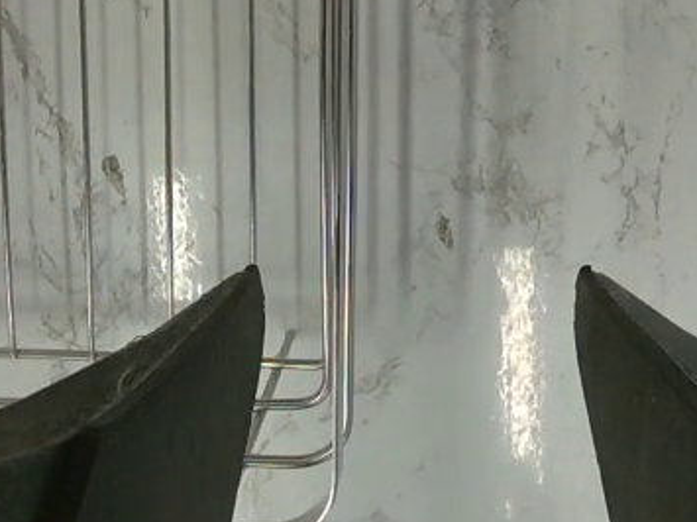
Input: Camera distance of the surface at (x=87, y=346)?
A. 318 millimetres
B. 685 millimetres
Output: A
Input: Work out whether the surface at (x=91, y=389) or the surface at (x=169, y=263) is the more distant one.
A. the surface at (x=169, y=263)
B. the surface at (x=91, y=389)
Output: A
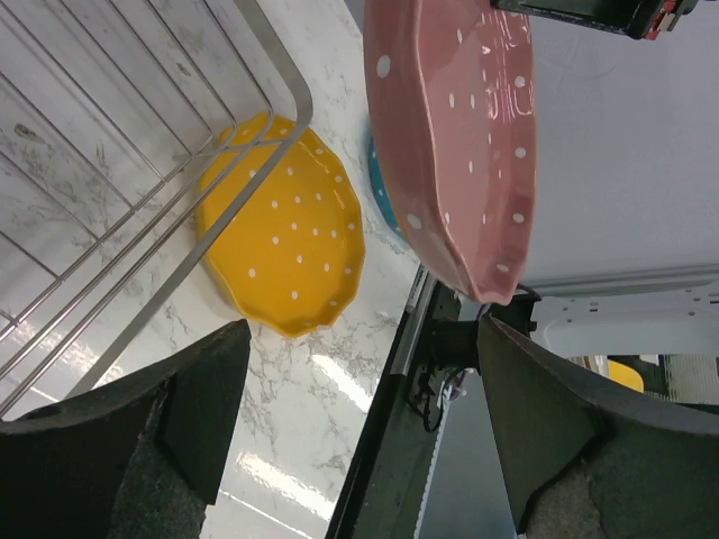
Input: Camera distance of the surface at (x=539, y=79)?
A. 5987 millimetres
B. 1294 millimetres
C. 2783 millimetres
D. 602 millimetres
Output: D
Input: Work out whether the surface at (x=69, y=190) or the surface at (x=233, y=171) is the more distant one.
A. the surface at (x=69, y=190)
B. the surface at (x=233, y=171)
Output: B
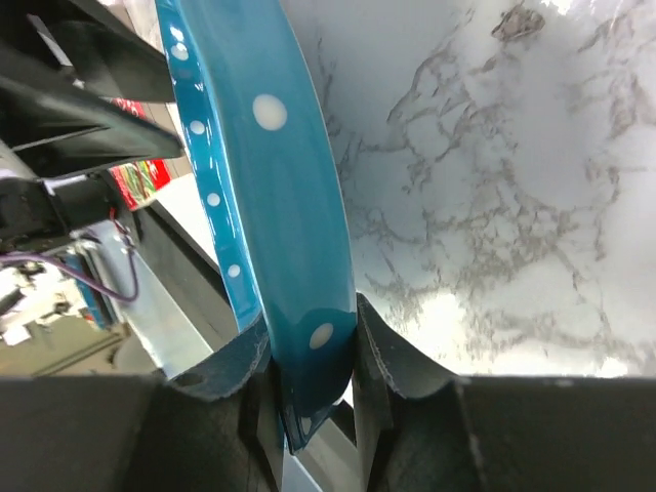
Input: Camera distance of the surface at (x=335, y=23)?
A. 86 millimetres
B. 250 millimetres
C. 147 millimetres
Output: C
Input: Work out whether the surface at (x=304, y=180) or the surface at (x=195, y=207) is the more distant one.
A. the surface at (x=195, y=207)
B. the surface at (x=304, y=180)
Output: A
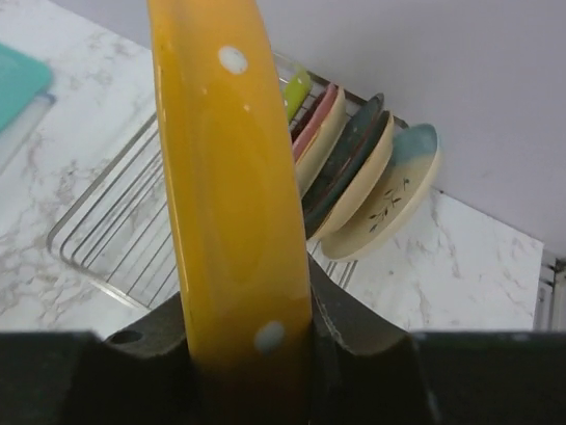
Input: Camera distance of the surface at (x=340, y=56)?
A. 279 millimetres
B. 1068 millimetres
C. 142 millimetres
D. 545 millimetres
Output: D
Input: Work out whether the surface at (x=252, y=103) or the surface at (x=393, y=279) is the more distant one.
A. the surface at (x=252, y=103)
B. the surface at (x=393, y=279)
Output: B
